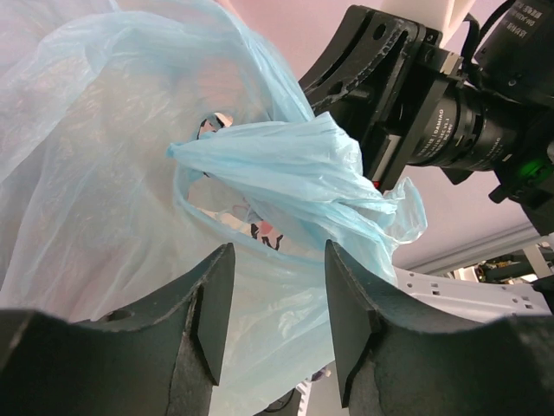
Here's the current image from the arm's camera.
(1) How far into the scene is the surface at column 121, row 369, counting from the camera? A rough figure will do.
Solution: 5 cm
(2) How far into the scene is the surface at column 533, row 31, counting from the camera? A rough figure will do.
Solution: 18 cm
(3) How far into the scene is the surface at column 264, row 319, counting from the camera? A rough figure will do.
Solution: 17 cm
(4) How far into the scene is the surface at column 500, row 74, counting from the camera? A rough figure will do.
Solution: 20 cm
(5) How far into the scene is the surface at column 522, row 58, counting from the camera? A rough figure will do.
Solution: 19 cm
(6) How far into the scene is the surface at column 331, row 55, counting from the camera? A rough figure will do.
Solution: 18 cm
